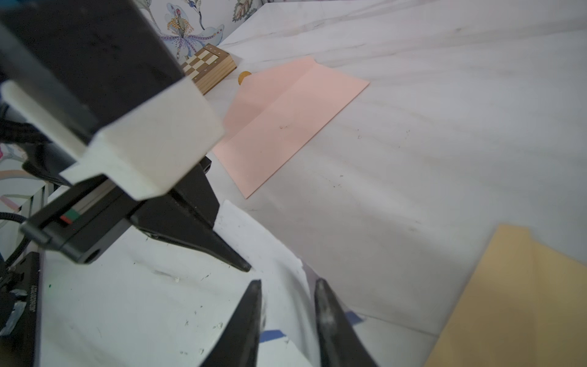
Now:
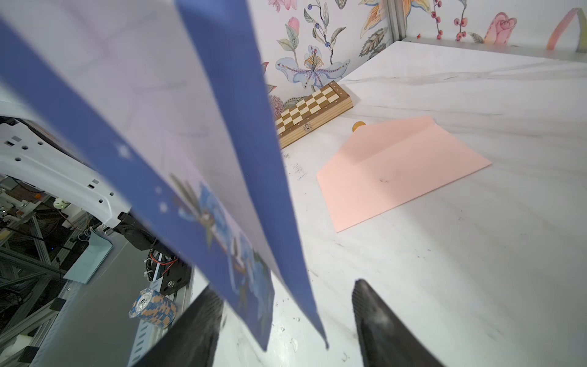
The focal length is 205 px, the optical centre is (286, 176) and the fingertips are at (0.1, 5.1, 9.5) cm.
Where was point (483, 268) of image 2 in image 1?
[389, 172]
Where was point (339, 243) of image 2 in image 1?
[252, 208]
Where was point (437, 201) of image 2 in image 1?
[336, 128]
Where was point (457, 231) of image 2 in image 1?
[360, 149]
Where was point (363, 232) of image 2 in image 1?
[274, 186]
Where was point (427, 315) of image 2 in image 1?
[357, 238]
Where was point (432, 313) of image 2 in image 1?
[360, 234]
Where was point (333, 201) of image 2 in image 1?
[235, 166]
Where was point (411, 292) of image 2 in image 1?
[335, 222]
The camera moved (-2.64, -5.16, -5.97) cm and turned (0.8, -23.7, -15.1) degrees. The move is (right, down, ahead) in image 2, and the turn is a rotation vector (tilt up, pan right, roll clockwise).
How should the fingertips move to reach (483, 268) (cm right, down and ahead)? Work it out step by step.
Same point in image 1: (389, 172)
Lens distortion: small, but non-square pixels can throw off triangulation
Depth by eye ≈ 20.8 cm
Right of the camera ≈ 20.0 cm
Down from the camera ≈ 8.7 cm
From the fingertips = (right, down, depth) − fingertips = (20.0, 8.7, 20.8) − (0.1, 5.1, 9.5) = (19.9, 3.6, 11.3) cm
Between the fingers? no
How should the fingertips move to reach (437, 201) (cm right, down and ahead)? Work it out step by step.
Same point in image 1: (336, 128)
Lens distortion: small, but non-square pixels can throw off triangulation
Depth by eye ≈ 26.9 cm
Right of the camera ≈ 19.9 cm
Down from the camera ≈ 3.1 cm
From the fingertips = (right, down, depth) − fingertips = (19.9, 3.1, 26.9) − (0.1, 5.1, 9.5) = (19.8, -2.0, 17.4) cm
Between the fingers? no
